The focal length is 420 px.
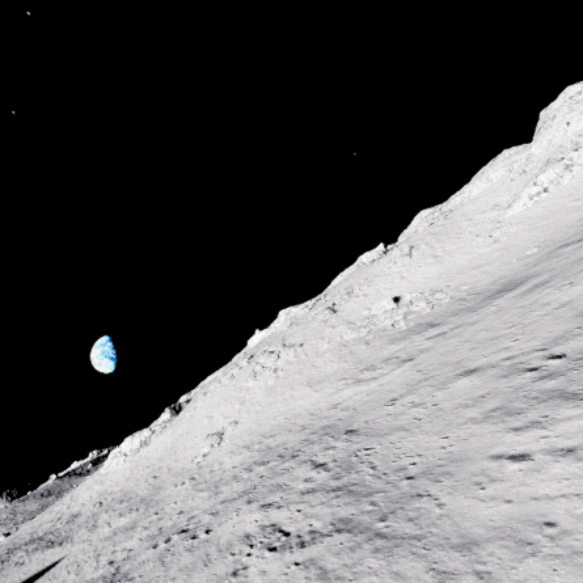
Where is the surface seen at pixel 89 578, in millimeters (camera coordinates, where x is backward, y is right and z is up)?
(-23993, -12353, -17592)

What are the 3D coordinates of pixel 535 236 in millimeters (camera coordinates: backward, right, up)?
(-40249, 22275, 4874)

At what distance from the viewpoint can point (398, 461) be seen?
52.5ft

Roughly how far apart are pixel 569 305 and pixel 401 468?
1212 centimetres

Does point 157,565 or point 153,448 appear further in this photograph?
point 153,448

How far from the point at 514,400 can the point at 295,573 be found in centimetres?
985

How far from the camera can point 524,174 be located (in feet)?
182

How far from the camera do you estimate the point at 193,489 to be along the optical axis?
30.2m

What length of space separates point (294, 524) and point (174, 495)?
19.6 meters

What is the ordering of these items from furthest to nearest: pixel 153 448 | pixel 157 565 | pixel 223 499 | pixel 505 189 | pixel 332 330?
pixel 505 189, pixel 153 448, pixel 332 330, pixel 223 499, pixel 157 565

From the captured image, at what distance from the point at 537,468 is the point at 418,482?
147 inches

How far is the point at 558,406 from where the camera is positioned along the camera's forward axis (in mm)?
13934

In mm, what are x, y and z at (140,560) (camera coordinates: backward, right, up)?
(-21593, -8228, -14680)

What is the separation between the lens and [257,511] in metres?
18.7

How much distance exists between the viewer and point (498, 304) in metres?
28.5

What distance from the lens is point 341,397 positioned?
2956 centimetres

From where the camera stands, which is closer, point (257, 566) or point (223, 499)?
point (257, 566)

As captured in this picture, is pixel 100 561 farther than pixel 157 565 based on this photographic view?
Yes

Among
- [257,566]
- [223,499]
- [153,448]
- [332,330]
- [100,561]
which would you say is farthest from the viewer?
[153,448]

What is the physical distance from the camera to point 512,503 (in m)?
11.0

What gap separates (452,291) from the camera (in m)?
39.1

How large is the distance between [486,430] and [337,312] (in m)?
34.6

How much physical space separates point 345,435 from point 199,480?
15.8 metres
